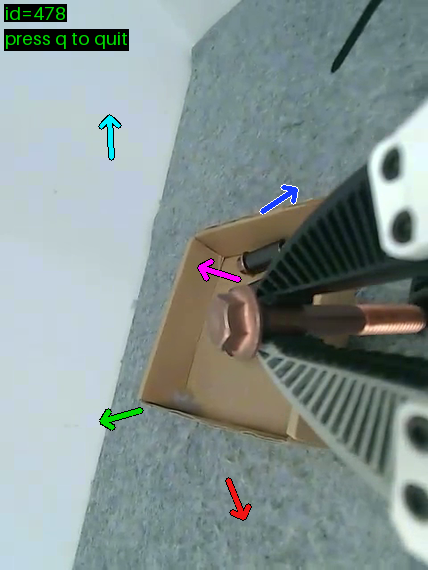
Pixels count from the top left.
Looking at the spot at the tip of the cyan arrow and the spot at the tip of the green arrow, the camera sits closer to the spot at the tip of the green arrow.
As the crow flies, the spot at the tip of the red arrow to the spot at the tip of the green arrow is 225 mm.
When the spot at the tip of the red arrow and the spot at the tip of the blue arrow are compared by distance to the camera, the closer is the spot at the tip of the red arrow.
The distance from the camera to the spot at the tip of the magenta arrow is 364 mm.
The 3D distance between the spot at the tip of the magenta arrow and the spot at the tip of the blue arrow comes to 109 mm.
